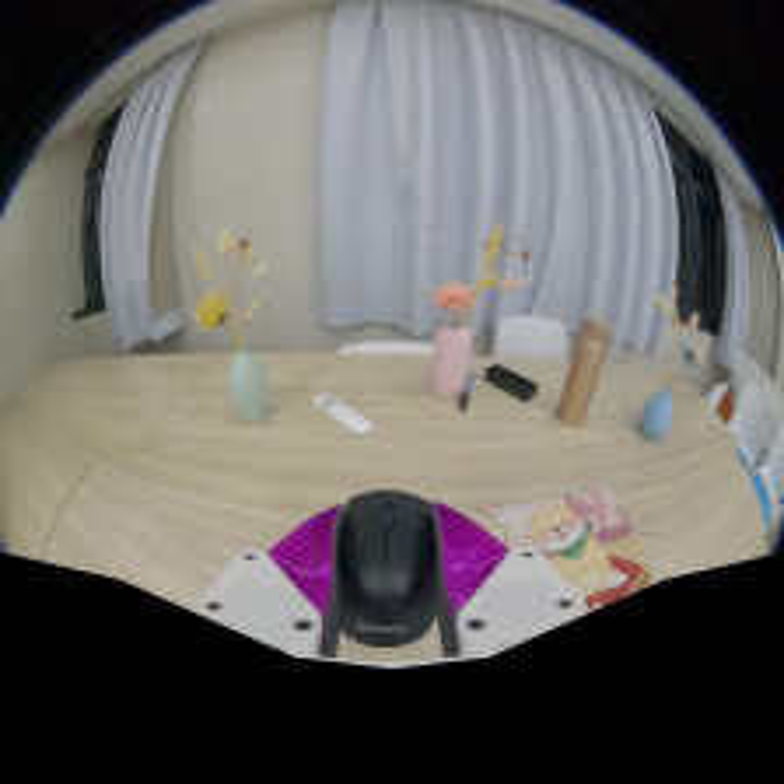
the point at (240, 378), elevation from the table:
10.2cm
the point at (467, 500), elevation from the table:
0.0cm
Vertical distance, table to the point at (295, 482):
0.0cm
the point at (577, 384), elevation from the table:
9.2cm
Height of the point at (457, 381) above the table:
4.4cm
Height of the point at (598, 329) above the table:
20.6cm
